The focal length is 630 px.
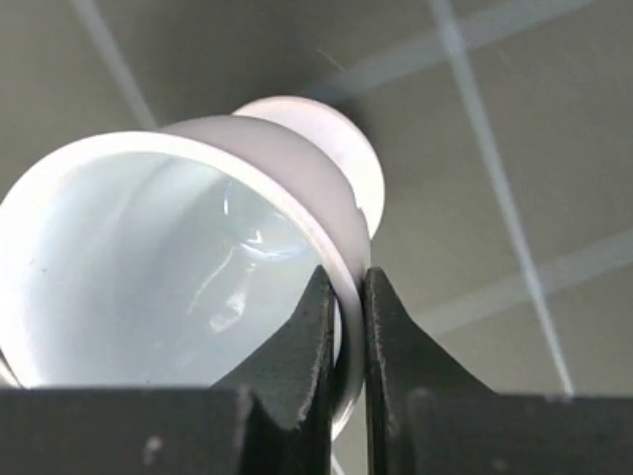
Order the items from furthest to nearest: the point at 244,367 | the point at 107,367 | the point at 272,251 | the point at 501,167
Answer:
1. the point at 501,167
2. the point at 272,251
3. the point at 107,367
4. the point at 244,367

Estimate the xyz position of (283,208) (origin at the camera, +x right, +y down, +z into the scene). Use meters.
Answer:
(-0.006, -0.005, 0.117)

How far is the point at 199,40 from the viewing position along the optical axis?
8.32 inches

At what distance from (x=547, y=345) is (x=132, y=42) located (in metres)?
0.202

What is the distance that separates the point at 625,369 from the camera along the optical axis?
0.874ft

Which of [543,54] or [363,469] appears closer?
[543,54]

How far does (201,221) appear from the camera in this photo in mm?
189

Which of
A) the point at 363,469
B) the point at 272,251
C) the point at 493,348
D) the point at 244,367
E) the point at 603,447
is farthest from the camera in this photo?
the point at 363,469

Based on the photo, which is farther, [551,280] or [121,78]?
[551,280]

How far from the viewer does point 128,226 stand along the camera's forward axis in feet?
0.550

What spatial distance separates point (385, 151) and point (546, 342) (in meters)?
0.110

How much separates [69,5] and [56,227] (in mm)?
98

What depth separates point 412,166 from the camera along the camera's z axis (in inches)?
9.03

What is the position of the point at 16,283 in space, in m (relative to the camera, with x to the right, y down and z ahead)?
(-0.066, 0.010, 0.143)

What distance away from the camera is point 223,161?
116mm

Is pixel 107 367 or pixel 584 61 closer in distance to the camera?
pixel 107 367

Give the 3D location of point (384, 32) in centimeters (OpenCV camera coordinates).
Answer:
(2.3, -7.0, 21.0)

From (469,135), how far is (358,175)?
0.050m

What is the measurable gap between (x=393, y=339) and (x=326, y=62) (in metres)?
0.138

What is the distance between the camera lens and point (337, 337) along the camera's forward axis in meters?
0.123

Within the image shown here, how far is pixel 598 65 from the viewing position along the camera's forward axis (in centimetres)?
21.4

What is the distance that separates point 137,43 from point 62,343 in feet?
0.353

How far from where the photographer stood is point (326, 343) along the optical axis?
100 millimetres
